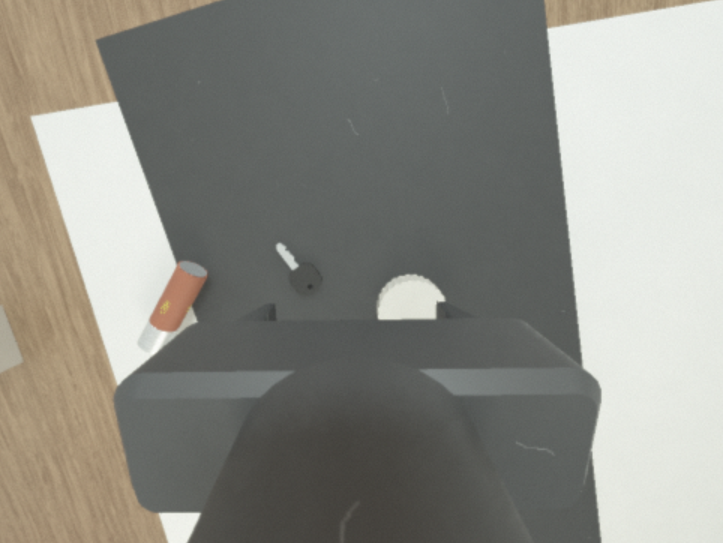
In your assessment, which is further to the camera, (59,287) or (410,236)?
(59,287)

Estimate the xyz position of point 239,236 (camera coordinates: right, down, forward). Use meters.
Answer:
(-0.088, -0.025, 0.228)

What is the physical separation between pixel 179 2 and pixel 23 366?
1326 millimetres

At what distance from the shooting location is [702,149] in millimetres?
211

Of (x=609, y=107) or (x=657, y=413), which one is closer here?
(x=609, y=107)

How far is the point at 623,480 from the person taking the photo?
27.0 centimetres

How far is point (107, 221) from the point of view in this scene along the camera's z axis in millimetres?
228

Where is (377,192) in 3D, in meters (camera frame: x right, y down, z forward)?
(0.011, -0.054, 0.219)

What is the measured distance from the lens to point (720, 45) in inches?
7.78

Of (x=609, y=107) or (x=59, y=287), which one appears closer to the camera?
(x=609, y=107)

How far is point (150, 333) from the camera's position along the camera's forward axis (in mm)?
223

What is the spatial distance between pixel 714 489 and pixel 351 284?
0.34m

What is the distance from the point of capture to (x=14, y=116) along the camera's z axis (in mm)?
930

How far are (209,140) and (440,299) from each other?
0.626 ft

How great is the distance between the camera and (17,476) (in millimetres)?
1231

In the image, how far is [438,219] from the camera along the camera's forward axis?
22.3 centimetres
